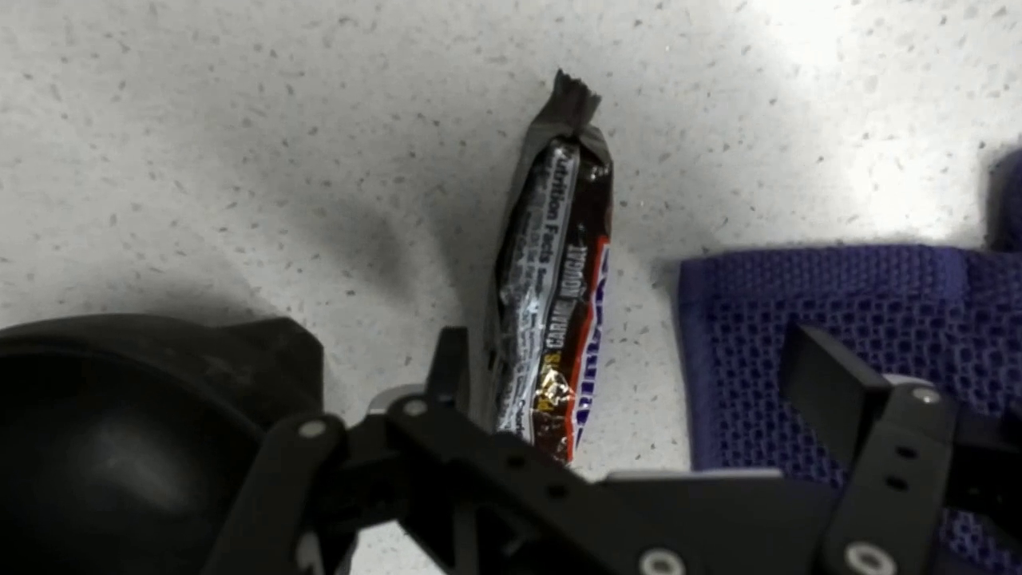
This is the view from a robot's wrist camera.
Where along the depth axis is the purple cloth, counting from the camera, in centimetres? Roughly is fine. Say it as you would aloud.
Seventeen centimetres.
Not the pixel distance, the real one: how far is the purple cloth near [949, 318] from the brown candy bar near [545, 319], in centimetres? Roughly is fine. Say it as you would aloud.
Twelve centimetres.
